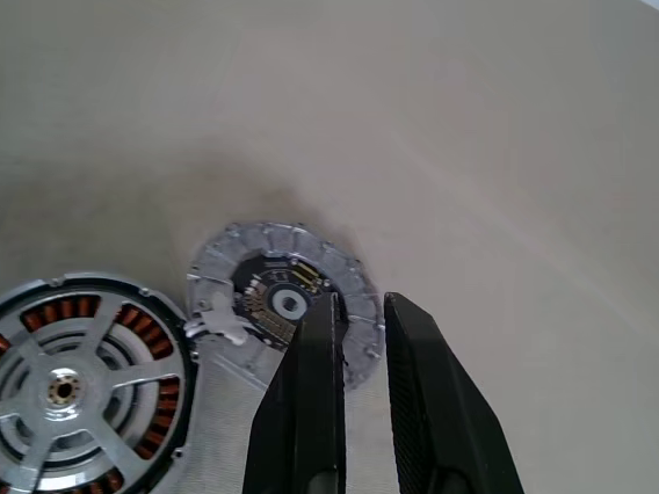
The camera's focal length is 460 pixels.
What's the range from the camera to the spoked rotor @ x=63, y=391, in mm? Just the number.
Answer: 154
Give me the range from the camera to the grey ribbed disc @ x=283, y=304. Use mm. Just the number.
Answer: 207
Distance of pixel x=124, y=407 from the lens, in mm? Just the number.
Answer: 160
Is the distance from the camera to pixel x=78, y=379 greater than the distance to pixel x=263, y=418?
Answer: Yes.
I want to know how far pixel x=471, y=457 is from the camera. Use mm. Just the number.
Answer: 62
